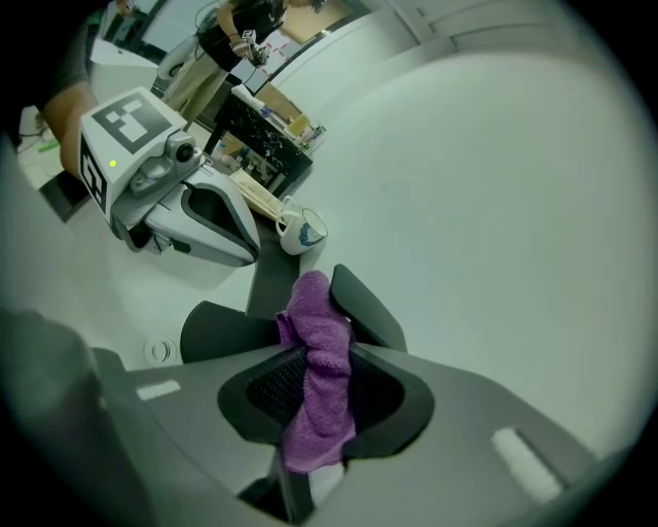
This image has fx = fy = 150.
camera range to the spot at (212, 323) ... 75 millimetres
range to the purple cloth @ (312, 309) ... 101 millimetres
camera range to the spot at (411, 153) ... 275 millimetres
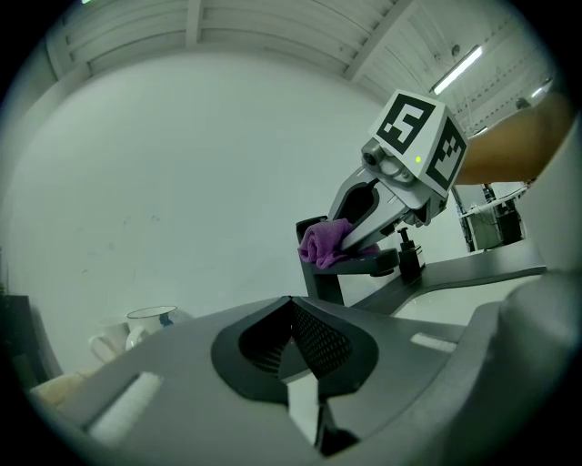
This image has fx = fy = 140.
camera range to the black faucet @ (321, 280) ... 189 millimetres
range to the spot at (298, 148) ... 344 millimetres
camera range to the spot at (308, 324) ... 75 millimetres
